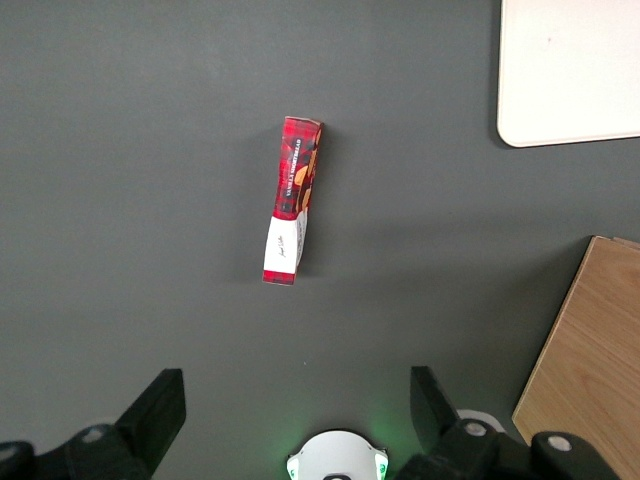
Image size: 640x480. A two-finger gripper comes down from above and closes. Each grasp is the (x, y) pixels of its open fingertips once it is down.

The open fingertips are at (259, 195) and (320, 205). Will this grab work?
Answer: Yes

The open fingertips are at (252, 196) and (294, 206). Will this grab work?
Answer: No

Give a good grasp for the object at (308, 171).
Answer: [[268, 201], [310, 208]]

